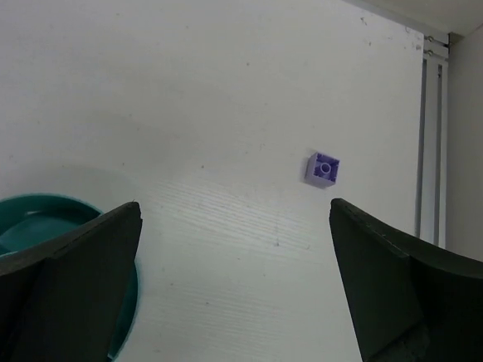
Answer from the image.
quick check: the teal dish at (18, 222) left or right of the tool tip
=> left
How far is it, along the gripper's heading, from the fingertips to the teal dish at (18, 222), in centimeters?
=> 6.9cm
